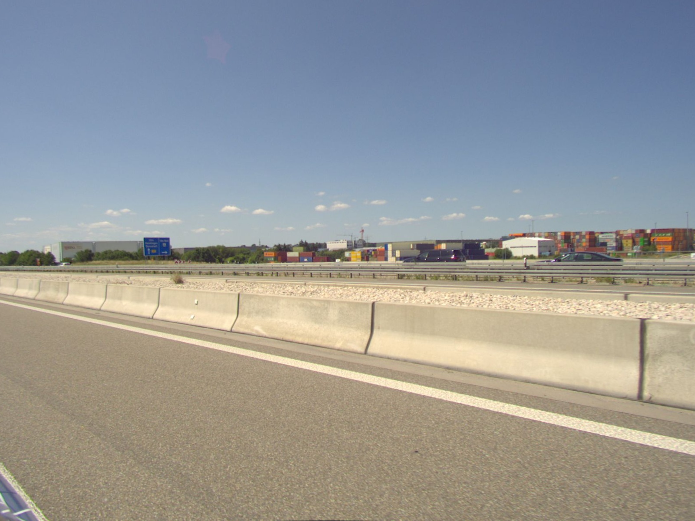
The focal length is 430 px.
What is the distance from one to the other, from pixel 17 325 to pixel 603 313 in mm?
12502

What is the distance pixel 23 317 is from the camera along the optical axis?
39.7 ft

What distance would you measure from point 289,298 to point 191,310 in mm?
3374

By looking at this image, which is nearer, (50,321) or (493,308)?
(493,308)

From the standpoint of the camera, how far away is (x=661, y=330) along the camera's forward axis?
4553 millimetres

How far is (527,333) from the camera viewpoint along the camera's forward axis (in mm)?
5389

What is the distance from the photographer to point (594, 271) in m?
21.2

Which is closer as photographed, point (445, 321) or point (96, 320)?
point (445, 321)

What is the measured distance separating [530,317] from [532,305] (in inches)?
50.3

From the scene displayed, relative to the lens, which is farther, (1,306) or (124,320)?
(1,306)

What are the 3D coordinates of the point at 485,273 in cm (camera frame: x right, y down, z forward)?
(770, 69, 2458)

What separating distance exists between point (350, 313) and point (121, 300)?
8.79 meters

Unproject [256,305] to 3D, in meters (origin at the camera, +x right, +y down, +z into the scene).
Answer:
(-1.84, 0.89, 8.69)

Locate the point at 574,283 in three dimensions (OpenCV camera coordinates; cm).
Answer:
(1116, 111, 2189)

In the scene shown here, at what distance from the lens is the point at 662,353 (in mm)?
4553

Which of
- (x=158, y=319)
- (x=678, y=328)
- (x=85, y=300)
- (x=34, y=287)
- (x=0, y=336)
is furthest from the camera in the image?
(x=34, y=287)

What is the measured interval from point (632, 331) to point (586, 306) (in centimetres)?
146

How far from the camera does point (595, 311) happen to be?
5614 millimetres

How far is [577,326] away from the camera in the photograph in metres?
5.06

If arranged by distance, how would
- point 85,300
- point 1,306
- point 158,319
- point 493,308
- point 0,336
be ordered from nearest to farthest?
point 493,308 → point 0,336 → point 158,319 → point 85,300 → point 1,306

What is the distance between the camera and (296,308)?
7.94 m

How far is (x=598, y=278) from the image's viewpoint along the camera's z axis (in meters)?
23.6

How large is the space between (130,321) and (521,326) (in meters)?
9.39
